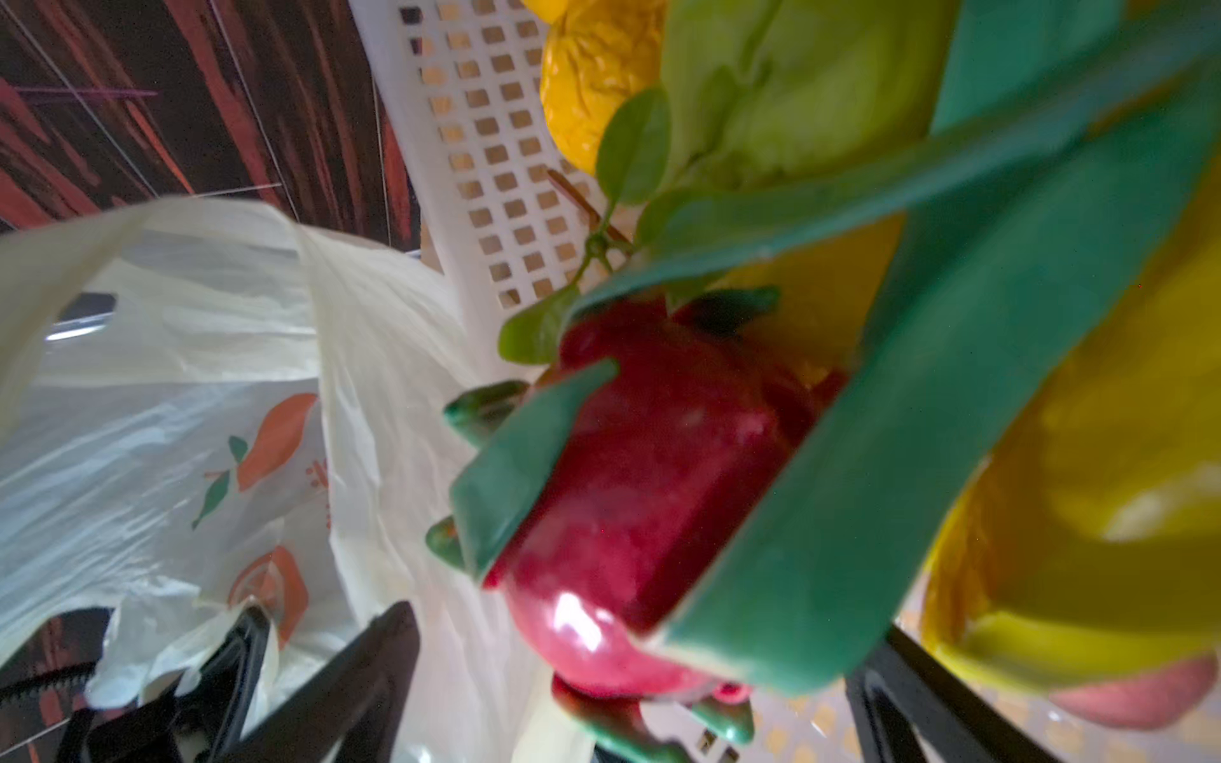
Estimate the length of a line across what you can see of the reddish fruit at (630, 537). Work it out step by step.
Actual size ≈ 7.1 cm
Edges: (574, 687), (707, 333)
Apparent size = √((707 - 574)² + (687 - 333)²) = 378 px
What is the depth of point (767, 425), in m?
0.069
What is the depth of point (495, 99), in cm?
17.5
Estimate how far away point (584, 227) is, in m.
0.184
